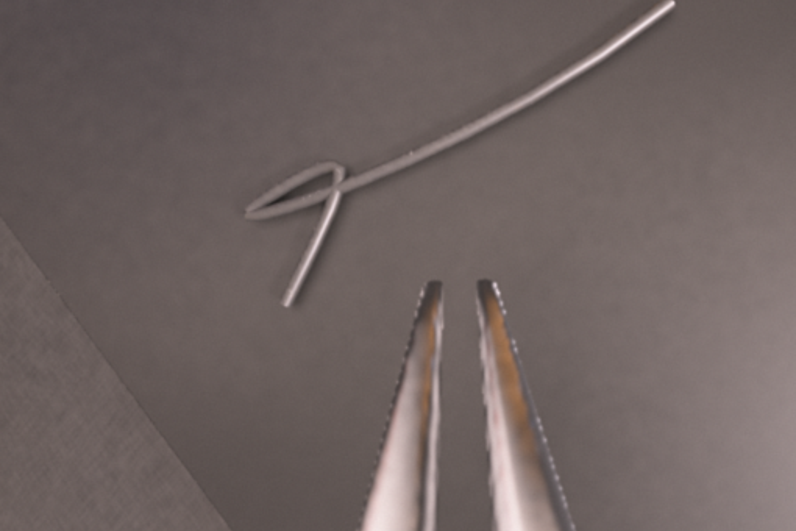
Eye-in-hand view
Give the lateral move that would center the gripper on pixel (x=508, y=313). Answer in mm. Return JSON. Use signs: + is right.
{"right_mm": 23}
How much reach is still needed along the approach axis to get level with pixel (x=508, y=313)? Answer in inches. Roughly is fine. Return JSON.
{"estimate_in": 4}
